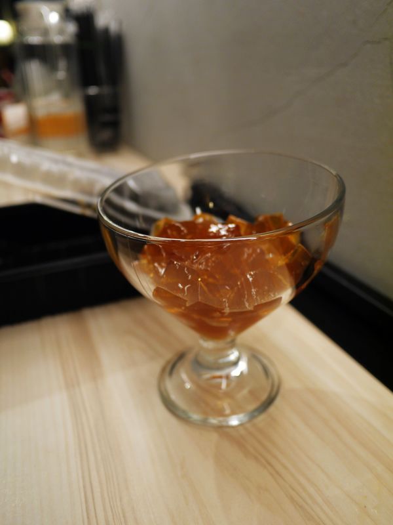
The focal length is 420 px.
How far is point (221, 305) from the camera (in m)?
0.145
